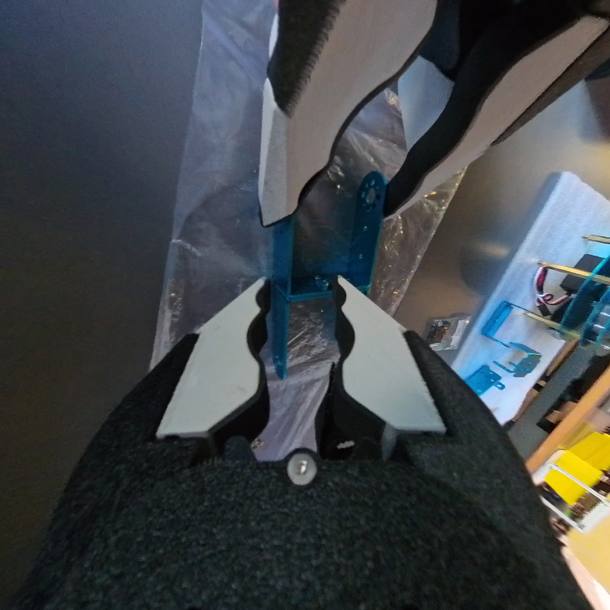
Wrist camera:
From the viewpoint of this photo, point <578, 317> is 25 centimetres away.
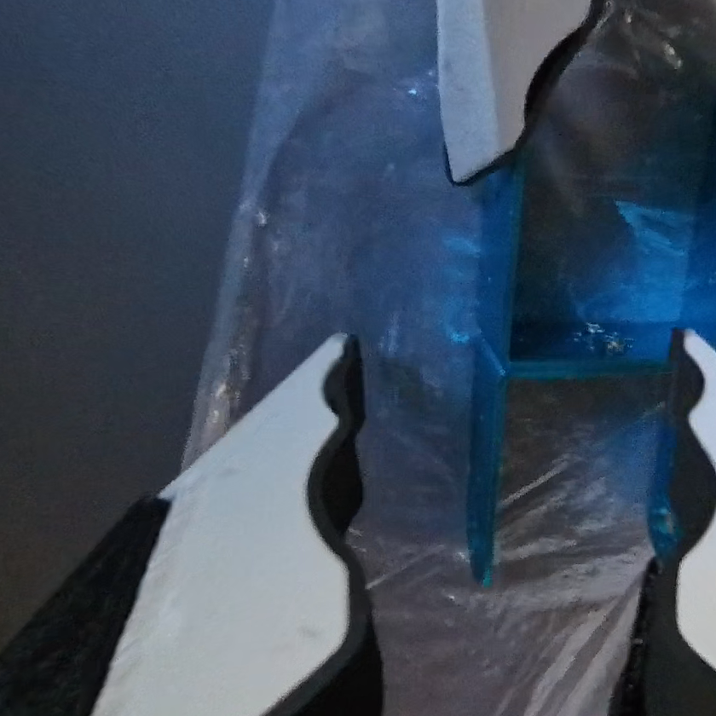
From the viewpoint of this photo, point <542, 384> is 17 centimetres away.
